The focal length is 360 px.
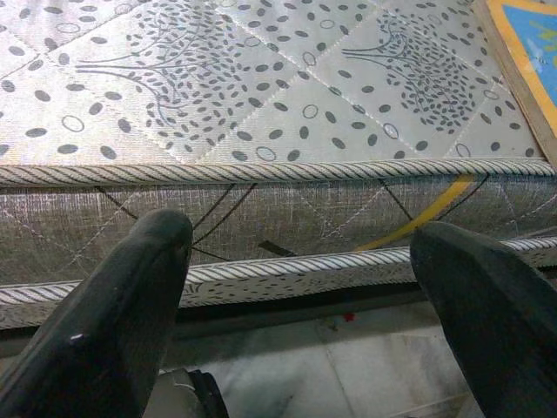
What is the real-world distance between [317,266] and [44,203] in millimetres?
154

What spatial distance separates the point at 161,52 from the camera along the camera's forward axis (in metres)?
0.201

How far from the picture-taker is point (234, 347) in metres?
0.538

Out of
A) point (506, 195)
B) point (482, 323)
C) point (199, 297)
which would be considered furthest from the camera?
point (199, 297)

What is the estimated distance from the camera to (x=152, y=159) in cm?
17.3

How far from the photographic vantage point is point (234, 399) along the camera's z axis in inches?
20.25

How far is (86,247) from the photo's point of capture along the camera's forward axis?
0.177m

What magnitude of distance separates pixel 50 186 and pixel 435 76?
23.6 centimetres

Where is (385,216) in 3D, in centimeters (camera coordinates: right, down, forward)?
(6.2, 0.5, 21.1)

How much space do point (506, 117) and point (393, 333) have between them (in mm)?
457

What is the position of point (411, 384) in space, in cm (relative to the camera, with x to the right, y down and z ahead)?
(21.1, 28.5, 57.1)

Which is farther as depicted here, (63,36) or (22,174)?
(63,36)

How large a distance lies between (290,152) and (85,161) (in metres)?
0.100

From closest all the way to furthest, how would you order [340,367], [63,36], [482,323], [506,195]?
[482,323]
[63,36]
[506,195]
[340,367]

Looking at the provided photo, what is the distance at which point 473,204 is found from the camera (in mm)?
224

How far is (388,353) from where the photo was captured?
58.4 centimetres

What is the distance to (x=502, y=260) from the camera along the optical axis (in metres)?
0.070

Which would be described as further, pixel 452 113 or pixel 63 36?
pixel 452 113

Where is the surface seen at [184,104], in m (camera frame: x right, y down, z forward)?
(-0.052, -0.056, 0.189)

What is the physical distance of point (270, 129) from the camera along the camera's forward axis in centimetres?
19.3

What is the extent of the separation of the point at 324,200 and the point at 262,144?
4.6 cm

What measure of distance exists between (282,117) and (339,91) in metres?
0.043

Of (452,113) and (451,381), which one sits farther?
(451,381)
